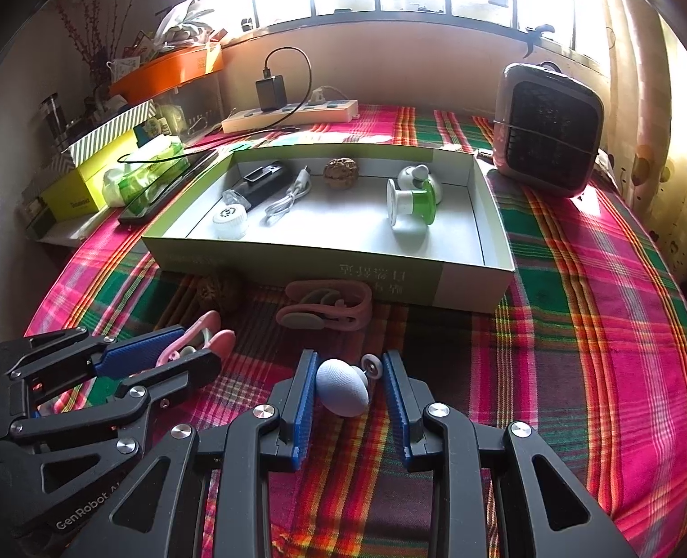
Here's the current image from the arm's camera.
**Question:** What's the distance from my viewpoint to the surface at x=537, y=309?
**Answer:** roughly 0.14 m

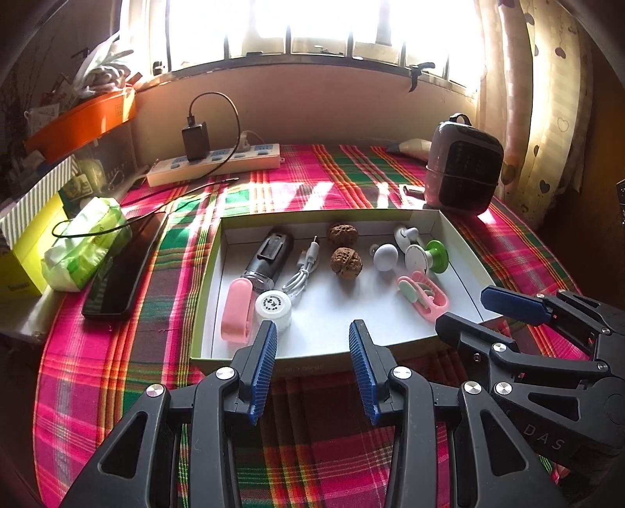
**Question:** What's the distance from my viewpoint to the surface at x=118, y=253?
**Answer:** roughly 0.23 m

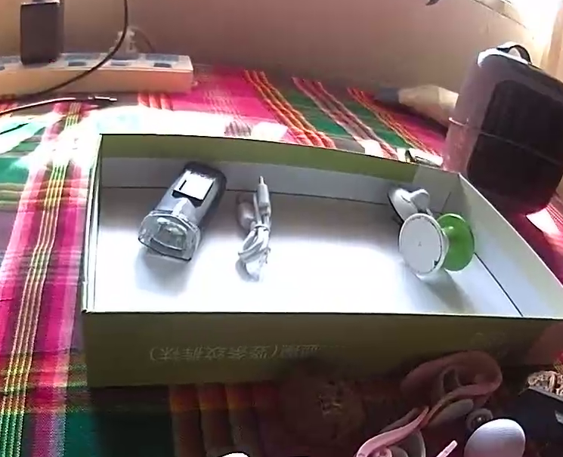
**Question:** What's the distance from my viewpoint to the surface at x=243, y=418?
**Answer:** roughly 0.15 m

